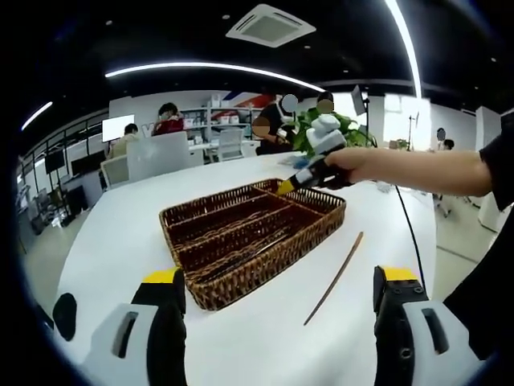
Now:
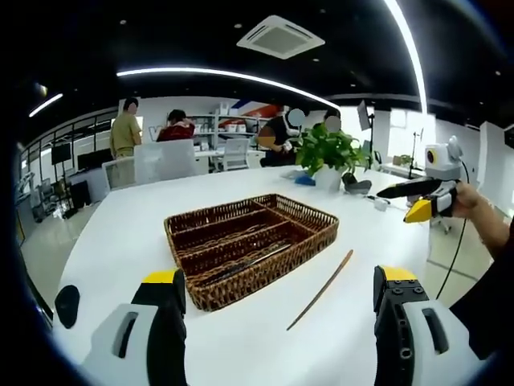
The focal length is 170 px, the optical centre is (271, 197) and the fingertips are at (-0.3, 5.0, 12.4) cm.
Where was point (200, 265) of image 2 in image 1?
[201, 259]
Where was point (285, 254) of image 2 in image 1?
[294, 239]
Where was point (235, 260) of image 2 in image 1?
[239, 250]
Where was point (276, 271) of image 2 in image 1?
[286, 259]
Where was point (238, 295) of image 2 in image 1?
[246, 289]
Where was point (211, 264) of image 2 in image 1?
[213, 256]
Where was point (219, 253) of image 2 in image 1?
[221, 244]
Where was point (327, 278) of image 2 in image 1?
[342, 262]
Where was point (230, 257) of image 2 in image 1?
[233, 247]
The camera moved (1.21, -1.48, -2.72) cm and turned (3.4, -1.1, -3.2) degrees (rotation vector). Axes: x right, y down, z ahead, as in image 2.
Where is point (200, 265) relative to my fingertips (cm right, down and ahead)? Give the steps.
Match in image 1: (201, 259)
Lens distortion: too large to triangulate
Estimated depth: about 26.2 cm
Right of the camera: about -12.5 cm
Down from the camera: about 11.9 cm
Offset = (right, down, depth) - fingertips = (-12.5, 11.9, 26.2) - (-0.3, 5.0, 12.4) = (-12.2, 6.9, 13.8) cm
Would closing now pinch that exact spot? no
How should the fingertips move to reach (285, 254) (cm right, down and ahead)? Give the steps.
Match in image 1: (294, 239)
Lens distortion: small
Corrected for the turn = (294, 239) rotated by (-3.4, 1.1, 3.2) degrees = (295, 251)
Parallax in x = 295 - 285 = 10 px
Pixels from centre = 295 - 271 = 24 px
Depth = (focal length * move right - pixels from centre * move ahead) / parallax = (170 * 1.21 - 24 * (-2.72)) / 10 = (205.7 - (-65.28)) / 10 = 270.98 / 10 = 27.1 cm
Right of the camera: about 2.3 cm
Down from the camera: about 9.4 cm
Offset = (right, down, depth) - fingertips = (2.3, 9.4, 27.1) - (-0.3, 5.0, 12.4) = (2.6, 4.4, 14.7) cm
Would closing now pinch that exact spot? no
